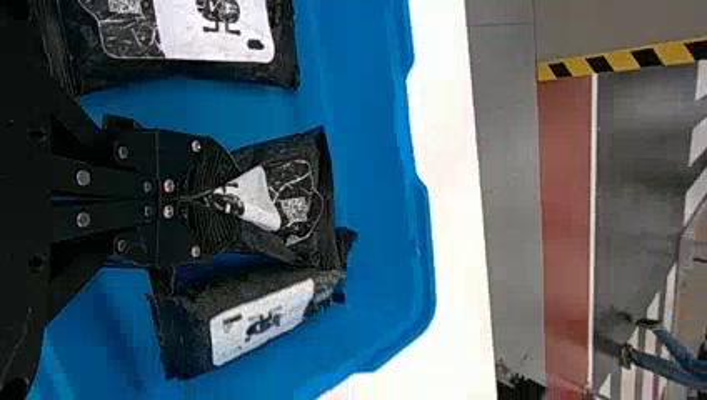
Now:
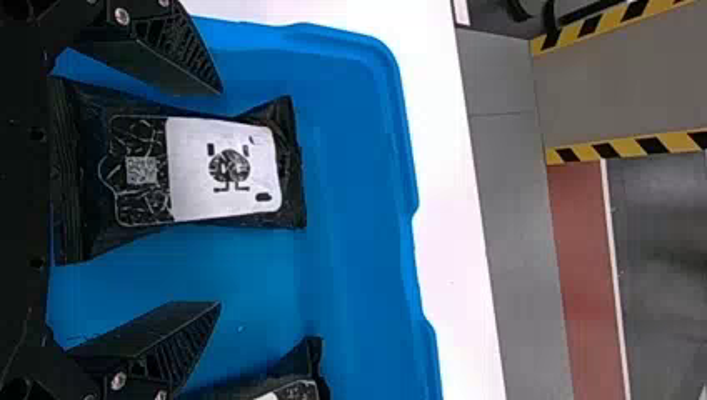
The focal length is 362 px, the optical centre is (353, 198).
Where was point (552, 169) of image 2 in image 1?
[543, 85]
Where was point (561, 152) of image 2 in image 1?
[553, 67]
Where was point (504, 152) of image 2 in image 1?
[496, 66]
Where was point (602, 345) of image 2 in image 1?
[575, 257]
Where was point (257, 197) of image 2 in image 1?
[249, 44]
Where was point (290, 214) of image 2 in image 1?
[284, 69]
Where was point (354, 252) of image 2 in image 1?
[347, 116]
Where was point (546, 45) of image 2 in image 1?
out of view
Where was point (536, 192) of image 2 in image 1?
[525, 110]
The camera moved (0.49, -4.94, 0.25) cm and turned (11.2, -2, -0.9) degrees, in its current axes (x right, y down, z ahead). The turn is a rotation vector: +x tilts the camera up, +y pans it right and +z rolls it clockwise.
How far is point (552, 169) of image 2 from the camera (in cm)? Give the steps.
Match in image 1: (543, 85)
Lens distortion: small
Corrected for the turn = (543, 85) rotated by (-11.2, 2, 0.9) degrees = (553, 161)
Disparity in y = 161 - 169 = -8 px, too small to triangulate
Depth by eye ~ 219.1 cm
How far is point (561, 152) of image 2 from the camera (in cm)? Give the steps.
Match in image 1: (553, 67)
Lens distortion: small
Corrected for the turn = (553, 67) rotated by (-11.2, 2, 0.9) degrees = (561, 144)
Disparity in y = 144 - 152 = -8 px, too small to triangulate
Depth by eye ~ 203.1 cm
